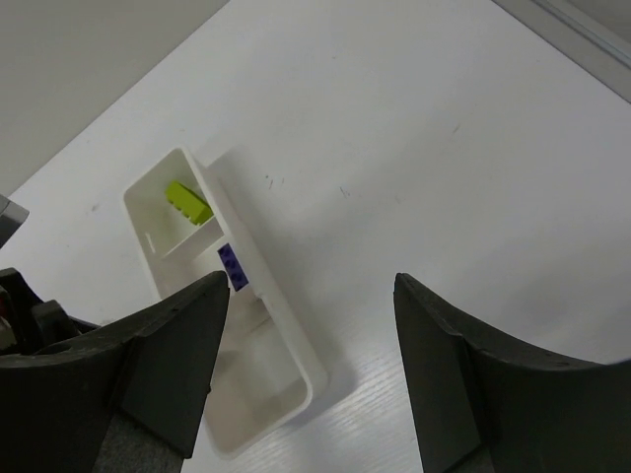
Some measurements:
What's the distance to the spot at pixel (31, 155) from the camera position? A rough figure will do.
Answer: 57cm
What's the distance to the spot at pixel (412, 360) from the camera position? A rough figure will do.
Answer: 12cm
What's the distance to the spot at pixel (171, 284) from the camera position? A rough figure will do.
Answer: 39cm
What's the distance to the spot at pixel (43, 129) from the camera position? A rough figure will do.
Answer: 55cm
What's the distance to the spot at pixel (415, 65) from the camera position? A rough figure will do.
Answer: 40cm
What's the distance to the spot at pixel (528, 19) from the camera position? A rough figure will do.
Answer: 37cm
